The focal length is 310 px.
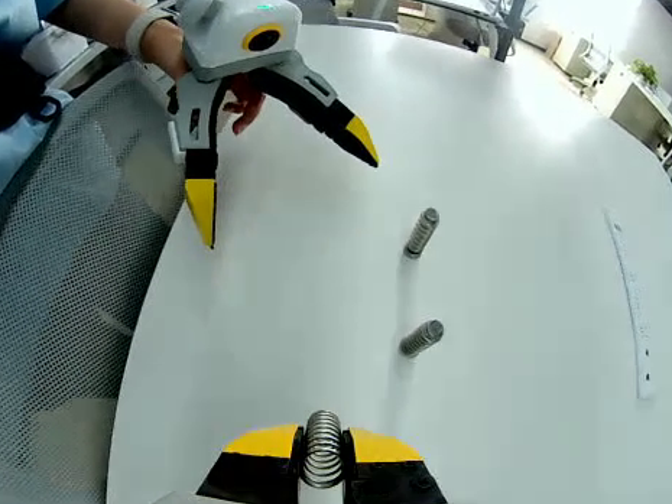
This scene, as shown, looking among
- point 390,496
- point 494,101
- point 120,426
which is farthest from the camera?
point 494,101

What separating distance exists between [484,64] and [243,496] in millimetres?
782

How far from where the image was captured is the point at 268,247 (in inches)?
10.56

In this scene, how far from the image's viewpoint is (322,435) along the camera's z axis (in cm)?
9.8

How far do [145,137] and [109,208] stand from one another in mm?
89

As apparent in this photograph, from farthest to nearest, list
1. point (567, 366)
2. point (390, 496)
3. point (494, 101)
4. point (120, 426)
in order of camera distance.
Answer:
point (494, 101), point (567, 366), point (120, 426), point (390, 496)

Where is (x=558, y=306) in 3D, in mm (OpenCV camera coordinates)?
(237, 51, 258)

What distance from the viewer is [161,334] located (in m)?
0.222

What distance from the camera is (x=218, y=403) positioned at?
0.655 ft

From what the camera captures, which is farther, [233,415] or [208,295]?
[208,295]

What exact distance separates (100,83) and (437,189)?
1.223ft

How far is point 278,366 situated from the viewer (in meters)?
0.218

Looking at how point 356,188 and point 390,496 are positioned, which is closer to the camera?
point 390,496

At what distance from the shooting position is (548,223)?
313mm

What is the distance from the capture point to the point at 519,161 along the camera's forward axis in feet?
1.196

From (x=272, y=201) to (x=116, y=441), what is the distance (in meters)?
0.269

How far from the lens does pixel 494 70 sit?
53.3 cm

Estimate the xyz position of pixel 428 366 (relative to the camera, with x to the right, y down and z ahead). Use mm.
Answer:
(75, 90, 225)

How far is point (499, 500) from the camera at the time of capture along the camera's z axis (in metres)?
0.166

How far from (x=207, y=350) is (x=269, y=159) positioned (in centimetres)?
21.1

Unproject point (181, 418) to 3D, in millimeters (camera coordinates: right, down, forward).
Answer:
(-119, 127, 190)
